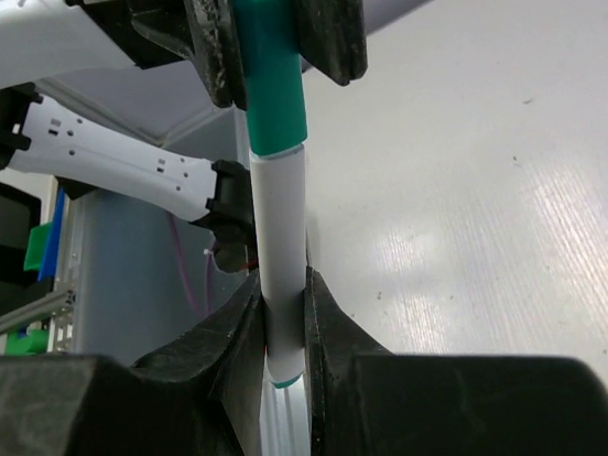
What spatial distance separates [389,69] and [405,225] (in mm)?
240

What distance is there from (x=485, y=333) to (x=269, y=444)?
0.947 feet

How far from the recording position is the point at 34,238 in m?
1.36

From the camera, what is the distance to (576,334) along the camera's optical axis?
1.319 ft

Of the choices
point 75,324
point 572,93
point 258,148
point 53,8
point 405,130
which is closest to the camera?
point 258,148

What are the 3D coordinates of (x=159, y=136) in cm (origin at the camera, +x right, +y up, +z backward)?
(-28.5, 18.1, -84.7)

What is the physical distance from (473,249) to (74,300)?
0.74 m

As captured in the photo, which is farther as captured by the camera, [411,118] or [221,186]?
[411,118]

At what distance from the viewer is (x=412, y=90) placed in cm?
58.6

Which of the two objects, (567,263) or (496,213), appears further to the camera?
(496,213)

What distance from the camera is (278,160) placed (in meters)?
0.10

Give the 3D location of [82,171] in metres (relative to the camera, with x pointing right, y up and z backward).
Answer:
(-0.213, 0.054, -0.411)

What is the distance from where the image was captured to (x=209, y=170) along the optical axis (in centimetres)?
49.4

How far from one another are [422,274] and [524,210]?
12.9 cm

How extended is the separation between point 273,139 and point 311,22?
30 millimetres

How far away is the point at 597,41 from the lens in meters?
0.48

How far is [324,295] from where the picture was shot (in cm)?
11.7

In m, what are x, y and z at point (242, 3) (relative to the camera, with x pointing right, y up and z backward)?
(-0.010, 0.037, -0.071)

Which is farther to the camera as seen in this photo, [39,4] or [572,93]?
[572,93]

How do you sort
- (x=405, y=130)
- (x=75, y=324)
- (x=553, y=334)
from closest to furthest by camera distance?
(x=553, y=334), (x=405, y=130), (x=75, y=324)

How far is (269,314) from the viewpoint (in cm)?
13.2

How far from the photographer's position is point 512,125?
1.634ft

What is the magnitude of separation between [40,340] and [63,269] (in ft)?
0.48
